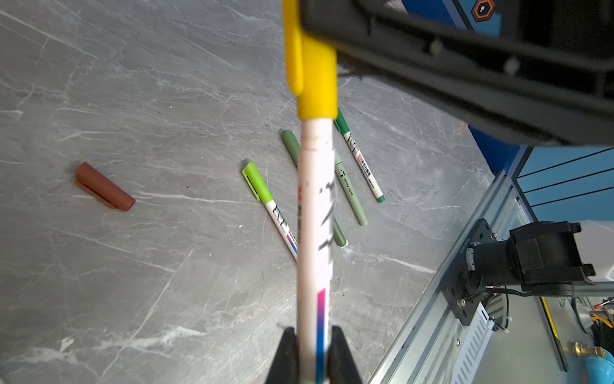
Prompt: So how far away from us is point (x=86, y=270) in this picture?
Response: Close to 19.5 cm.

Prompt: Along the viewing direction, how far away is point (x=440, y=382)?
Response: Estimated at 34.7 cm.

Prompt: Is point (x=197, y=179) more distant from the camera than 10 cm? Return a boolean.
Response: True

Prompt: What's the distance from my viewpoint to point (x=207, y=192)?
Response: That's 25.4 cm.

